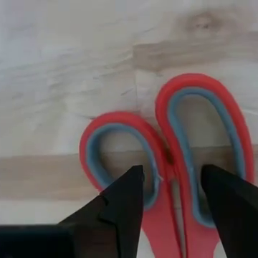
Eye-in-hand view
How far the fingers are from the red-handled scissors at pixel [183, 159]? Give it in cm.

2.1 centimeters.

